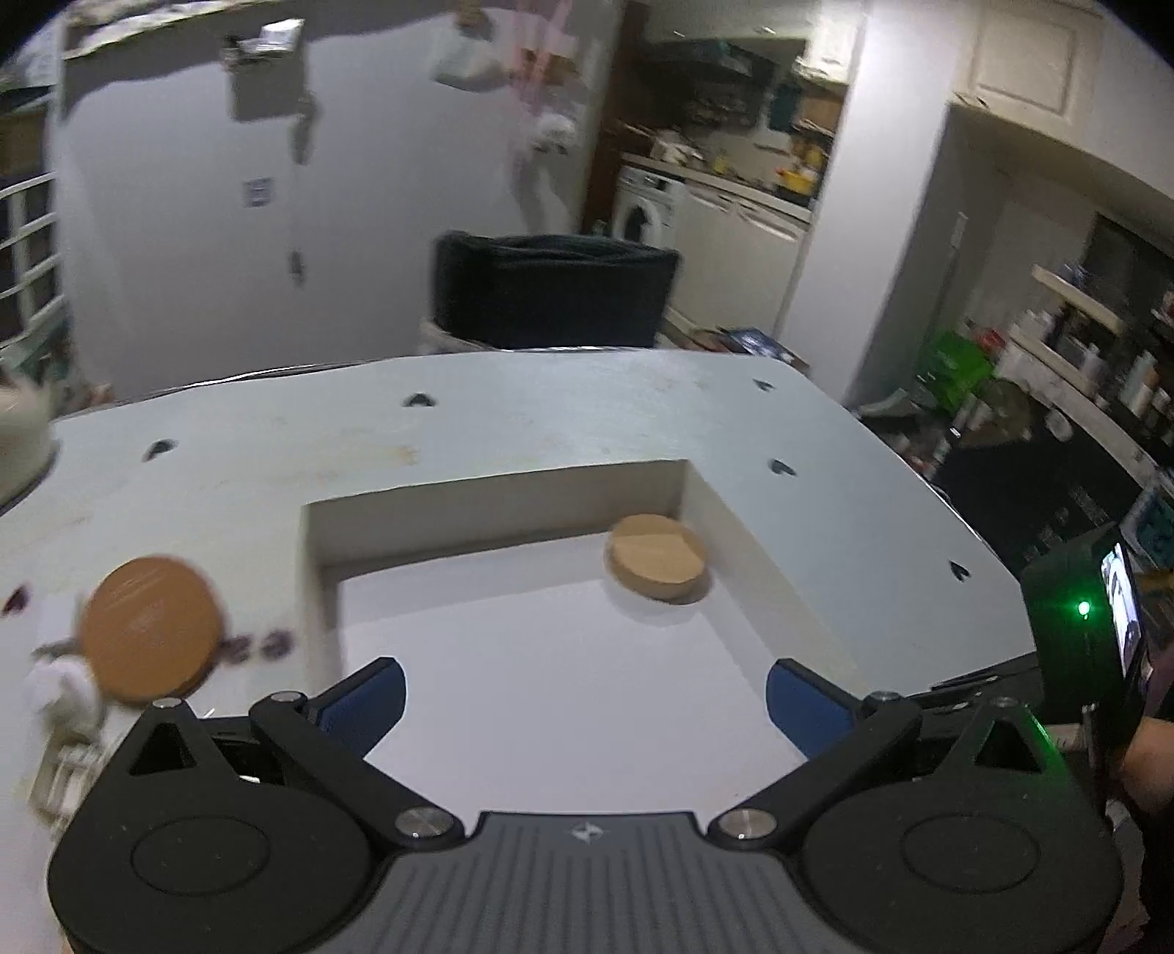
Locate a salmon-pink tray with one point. This image doesn't seem to have a salmon-pink tray in it.
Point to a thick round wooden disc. (x=655, y=557)
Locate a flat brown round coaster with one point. (x=151, y=628)
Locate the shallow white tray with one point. (x=485, y=500)
